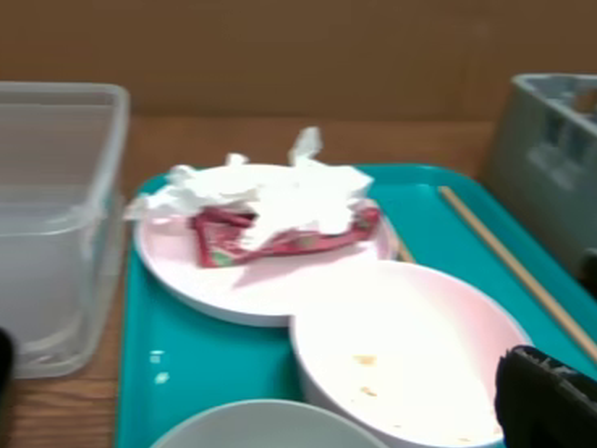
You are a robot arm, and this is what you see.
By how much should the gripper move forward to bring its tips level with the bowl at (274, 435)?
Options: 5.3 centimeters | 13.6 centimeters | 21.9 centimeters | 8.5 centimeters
8.5 centimeters
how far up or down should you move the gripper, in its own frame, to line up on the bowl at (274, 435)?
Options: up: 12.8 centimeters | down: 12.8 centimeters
down: 12.8 centimeters
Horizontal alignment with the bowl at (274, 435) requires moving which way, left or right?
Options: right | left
right
